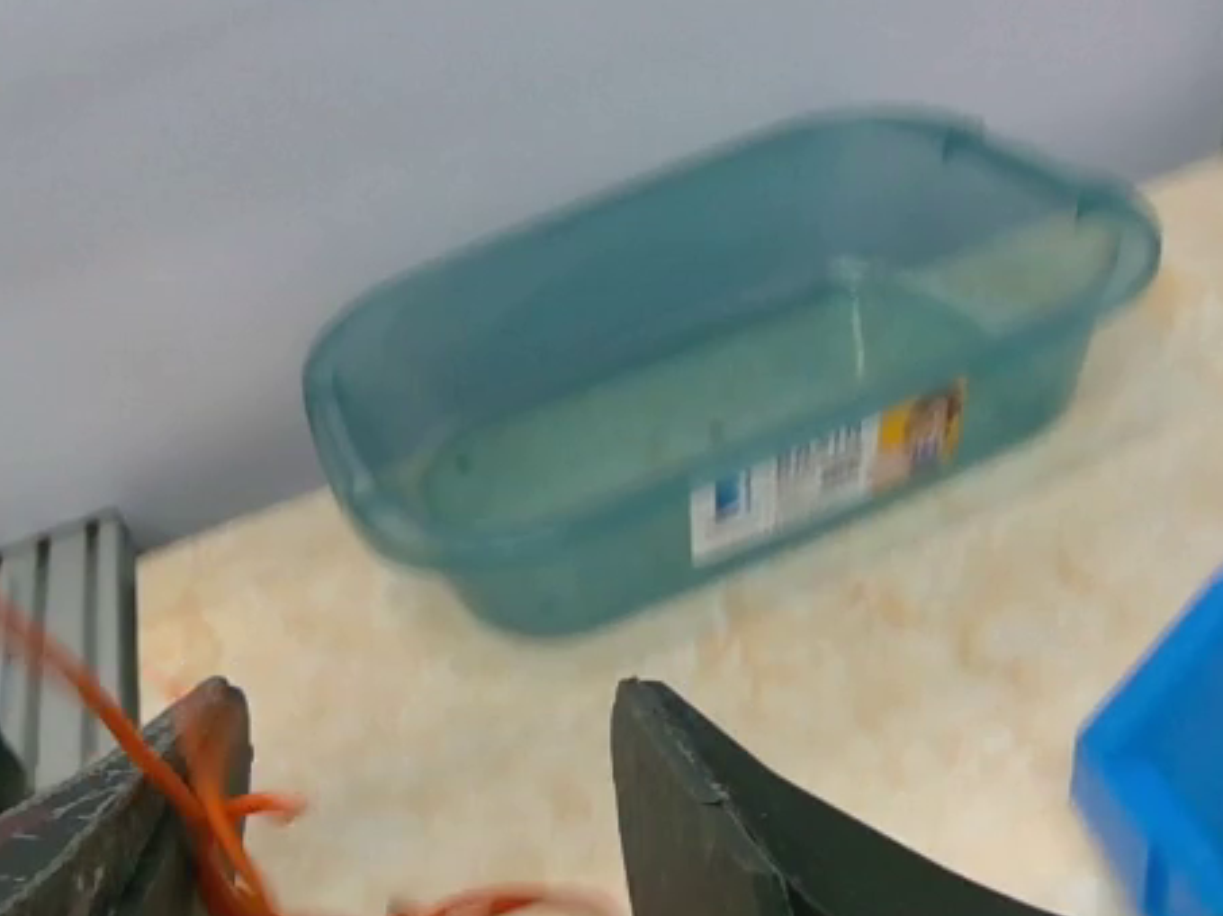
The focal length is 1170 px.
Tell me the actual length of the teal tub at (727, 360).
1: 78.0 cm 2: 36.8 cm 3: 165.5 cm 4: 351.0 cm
2
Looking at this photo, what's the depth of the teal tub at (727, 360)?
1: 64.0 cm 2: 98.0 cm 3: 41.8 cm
1
